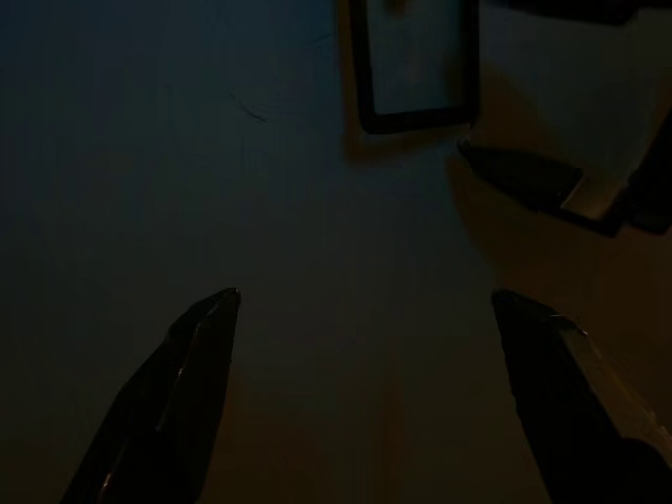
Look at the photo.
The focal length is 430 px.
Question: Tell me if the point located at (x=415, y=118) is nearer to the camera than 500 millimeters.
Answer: yes

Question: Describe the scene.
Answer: This is a very dim view of a plain, smooth surface, with two dark gripper fingers reaching in from the bottom corners. A dark rectangular outline is at the top, and a dark pointed shape comes in from the right. The light is bluish on the left and brownish on the right.

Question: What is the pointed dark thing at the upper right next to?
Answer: It is just below and to the right of a dark rectangular frame.

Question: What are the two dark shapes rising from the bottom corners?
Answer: They are the fingers of the gripper that the camera is mounted on.

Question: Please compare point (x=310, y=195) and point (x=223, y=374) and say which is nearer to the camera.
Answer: point (x=223, y=374)

